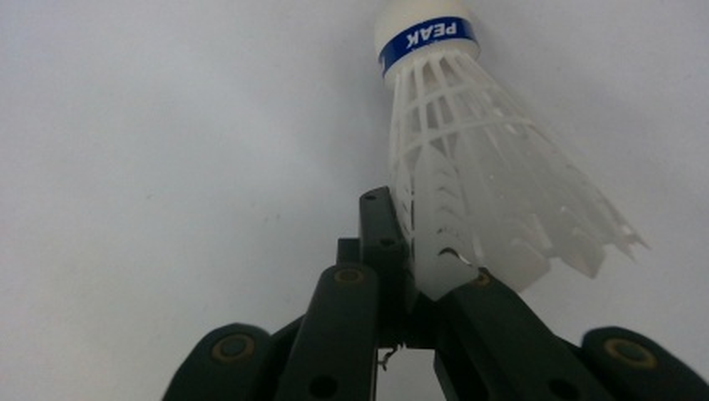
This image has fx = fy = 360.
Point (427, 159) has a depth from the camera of 2.8 inches.
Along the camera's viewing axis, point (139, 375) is 5.1 inches out.
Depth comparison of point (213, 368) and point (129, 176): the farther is point (129, 176).
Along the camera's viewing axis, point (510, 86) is 4.4 inches out.
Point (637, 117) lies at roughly 4.5 inches from the camera.
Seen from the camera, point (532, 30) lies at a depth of 4.3 inches.
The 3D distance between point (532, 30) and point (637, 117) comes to 1.7 inches.
